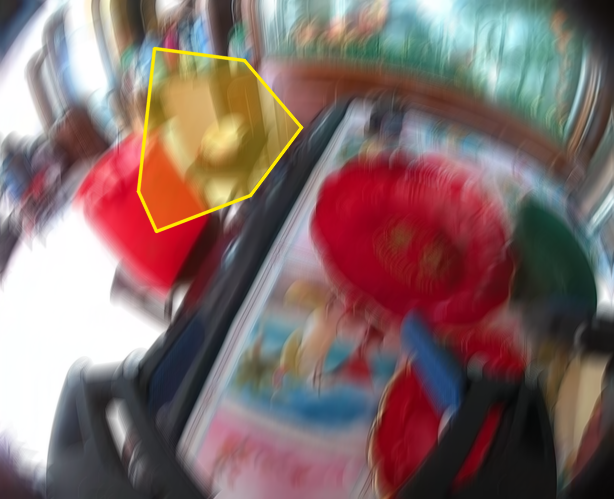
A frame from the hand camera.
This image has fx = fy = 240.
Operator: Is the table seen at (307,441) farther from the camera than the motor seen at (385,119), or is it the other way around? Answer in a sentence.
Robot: The motor sits farther back.
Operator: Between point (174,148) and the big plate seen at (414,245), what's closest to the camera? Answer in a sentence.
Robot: The big plate seen at (414,245) is in front.
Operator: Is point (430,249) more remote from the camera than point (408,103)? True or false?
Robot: false
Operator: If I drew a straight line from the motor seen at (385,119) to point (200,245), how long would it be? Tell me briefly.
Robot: approx 50.2 cm
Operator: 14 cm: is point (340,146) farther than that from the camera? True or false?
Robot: true
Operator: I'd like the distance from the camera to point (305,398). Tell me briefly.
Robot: Looks like 15.5 cm.
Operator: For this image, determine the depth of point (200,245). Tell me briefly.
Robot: 56.2 cm, roughly.
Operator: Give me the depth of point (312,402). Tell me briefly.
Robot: Looks like 15.3 cm.
